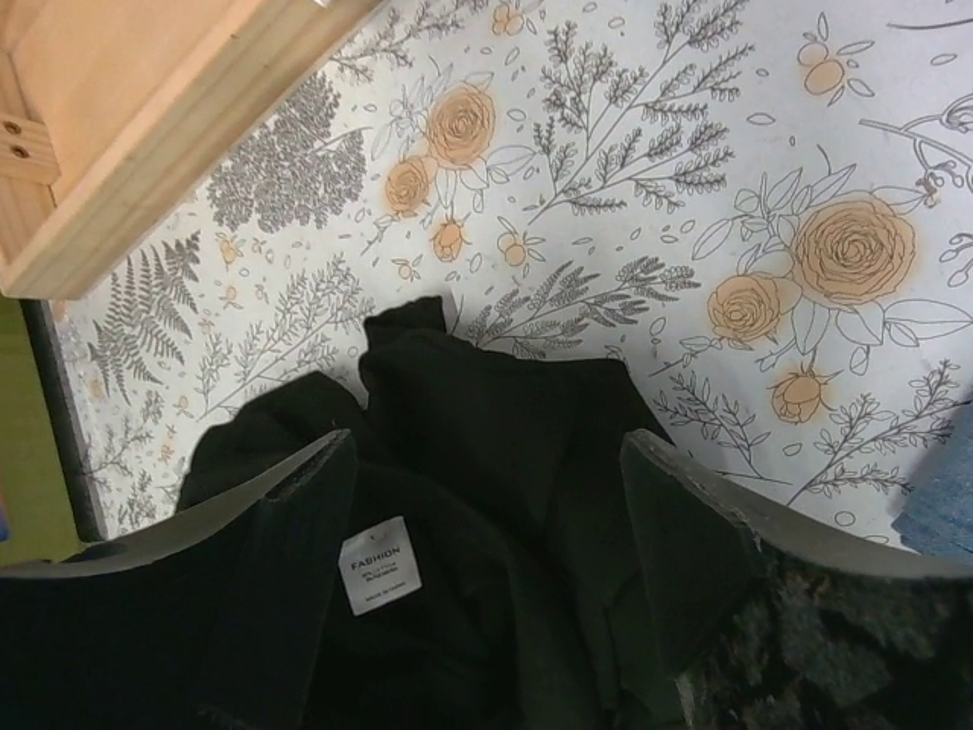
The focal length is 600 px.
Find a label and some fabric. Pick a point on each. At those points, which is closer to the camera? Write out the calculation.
Label: at (380, 571), depth ~ 25.4 cm
Fabric: at (525, 631), depth ~ 22.8 cm
Comparison: 22.8 < 25.4
Answer: fabric
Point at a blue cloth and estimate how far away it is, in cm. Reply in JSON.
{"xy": [934, 525], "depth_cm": 18.3}
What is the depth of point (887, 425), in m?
0.212
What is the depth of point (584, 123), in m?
0.262
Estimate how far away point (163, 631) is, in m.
0.065
